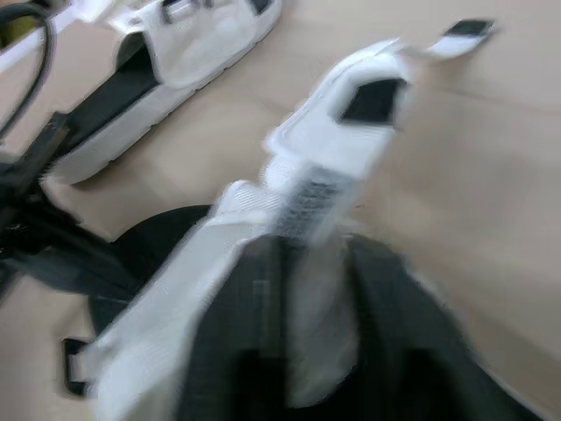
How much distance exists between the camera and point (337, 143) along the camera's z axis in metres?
0.09

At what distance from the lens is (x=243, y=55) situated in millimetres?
314

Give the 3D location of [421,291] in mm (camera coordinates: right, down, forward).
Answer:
(29, 17, 71)

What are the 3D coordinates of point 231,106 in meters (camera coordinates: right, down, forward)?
(-0.039, -0.083, 0.271)

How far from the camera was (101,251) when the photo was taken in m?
0.17

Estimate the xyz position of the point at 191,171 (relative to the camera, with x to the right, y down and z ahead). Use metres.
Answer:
(-0.063, -0.028, 0.240)

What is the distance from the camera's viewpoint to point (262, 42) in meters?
0.32

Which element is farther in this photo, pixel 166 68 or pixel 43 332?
pixel 166 68

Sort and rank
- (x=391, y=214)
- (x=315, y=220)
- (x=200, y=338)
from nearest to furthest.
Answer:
(x=200, y=338)
(x=315, y=220)
(x=391, y=214)

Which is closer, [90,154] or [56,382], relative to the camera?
[56,382]

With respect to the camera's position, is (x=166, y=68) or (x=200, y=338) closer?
(x=200, y=338)

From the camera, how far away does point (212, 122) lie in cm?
26.7

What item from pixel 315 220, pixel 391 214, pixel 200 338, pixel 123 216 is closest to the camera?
pixel 200 338

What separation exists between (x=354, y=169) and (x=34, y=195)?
15.8cm

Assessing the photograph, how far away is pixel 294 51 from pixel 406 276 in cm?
26.6

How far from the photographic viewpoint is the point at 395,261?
76mm

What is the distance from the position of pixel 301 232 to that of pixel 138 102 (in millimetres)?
242

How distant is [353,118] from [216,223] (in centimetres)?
5.6

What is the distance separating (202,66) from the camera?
29.4 centimetres

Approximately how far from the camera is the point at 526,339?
4.81 inches

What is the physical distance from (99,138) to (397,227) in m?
0.23

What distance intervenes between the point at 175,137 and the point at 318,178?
21.0cm

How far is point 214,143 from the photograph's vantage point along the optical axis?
0.820 ft
